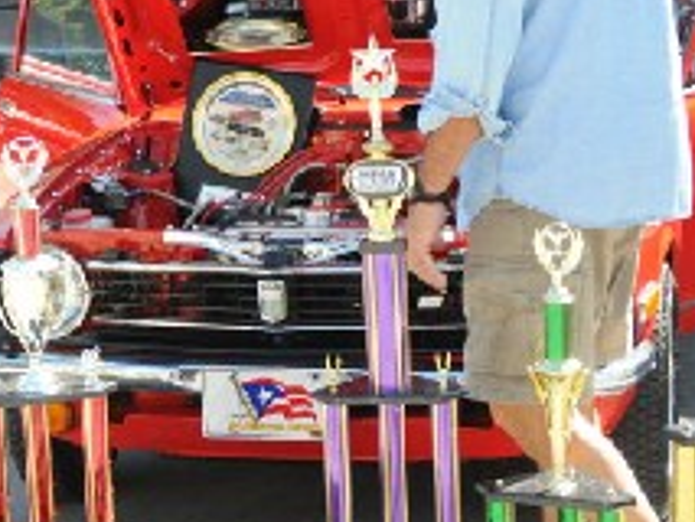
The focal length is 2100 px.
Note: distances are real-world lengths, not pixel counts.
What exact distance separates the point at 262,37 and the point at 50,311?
8.45ft

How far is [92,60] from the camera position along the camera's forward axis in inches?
276

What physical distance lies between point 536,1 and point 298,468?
2.63 meters

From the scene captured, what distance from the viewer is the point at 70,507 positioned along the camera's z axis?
6064mm

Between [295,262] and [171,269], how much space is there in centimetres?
32

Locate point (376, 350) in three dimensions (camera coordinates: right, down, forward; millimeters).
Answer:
(56, 172, 4042)

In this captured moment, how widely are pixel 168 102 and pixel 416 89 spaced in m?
0.80

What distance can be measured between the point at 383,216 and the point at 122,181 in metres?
2.15

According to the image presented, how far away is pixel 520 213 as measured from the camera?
4232 mm

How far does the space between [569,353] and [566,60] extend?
569 mm

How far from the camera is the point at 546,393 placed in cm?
390

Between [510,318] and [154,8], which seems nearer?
[510,318]

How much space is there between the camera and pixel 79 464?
6033 mm

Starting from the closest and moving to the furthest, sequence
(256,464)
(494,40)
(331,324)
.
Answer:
(494,40)
(331,324)
(256,464)

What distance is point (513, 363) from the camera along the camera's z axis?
430 centimetres

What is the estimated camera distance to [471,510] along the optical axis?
19.3 ft

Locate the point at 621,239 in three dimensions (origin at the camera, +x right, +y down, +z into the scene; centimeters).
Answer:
(56, -4, 435)

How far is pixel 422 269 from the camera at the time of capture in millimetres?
4177

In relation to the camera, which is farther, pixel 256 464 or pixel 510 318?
pixel 256 464

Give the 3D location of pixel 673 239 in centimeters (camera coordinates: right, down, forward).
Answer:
(86, -5, 568)

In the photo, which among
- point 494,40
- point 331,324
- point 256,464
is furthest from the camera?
point 256,464

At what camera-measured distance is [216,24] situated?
6.65 metres
